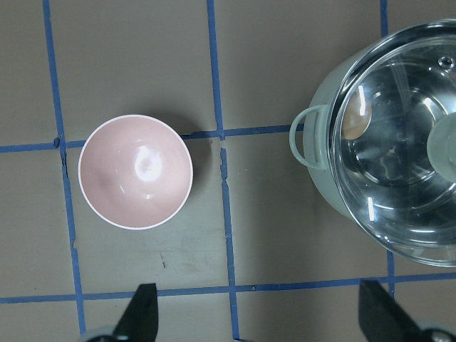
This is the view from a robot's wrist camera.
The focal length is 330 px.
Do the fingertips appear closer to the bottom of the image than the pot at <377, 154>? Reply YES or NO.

YES.

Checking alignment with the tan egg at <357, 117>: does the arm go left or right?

right

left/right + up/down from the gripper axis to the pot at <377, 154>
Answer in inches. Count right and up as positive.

(7.2, 1.9)

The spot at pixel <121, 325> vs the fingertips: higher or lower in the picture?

Lower.

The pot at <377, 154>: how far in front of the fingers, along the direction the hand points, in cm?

29.0

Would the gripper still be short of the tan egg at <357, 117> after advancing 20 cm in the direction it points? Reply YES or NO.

YES.

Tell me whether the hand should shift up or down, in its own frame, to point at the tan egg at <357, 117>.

up

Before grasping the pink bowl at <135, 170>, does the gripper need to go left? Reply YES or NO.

YES.

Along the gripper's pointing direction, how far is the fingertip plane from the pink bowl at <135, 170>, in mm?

328

